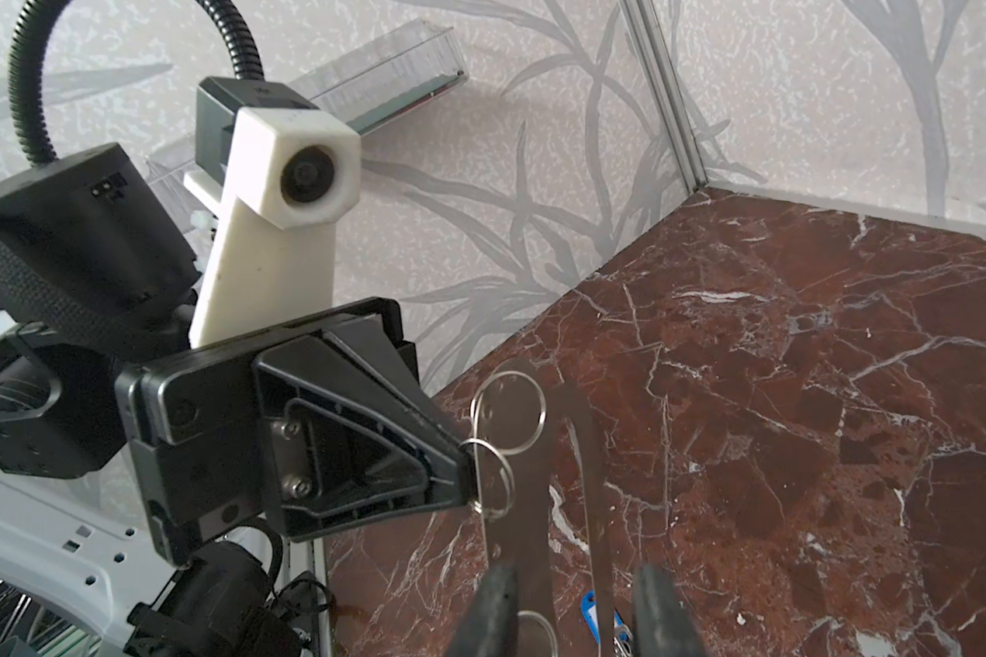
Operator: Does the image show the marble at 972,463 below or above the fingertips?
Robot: above
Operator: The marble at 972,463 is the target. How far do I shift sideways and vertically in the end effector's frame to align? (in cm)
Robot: 28.4 centimeters to the right, then 17.7 centimeters down
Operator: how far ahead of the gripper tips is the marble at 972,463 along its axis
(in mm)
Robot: roughly 208 millimeters
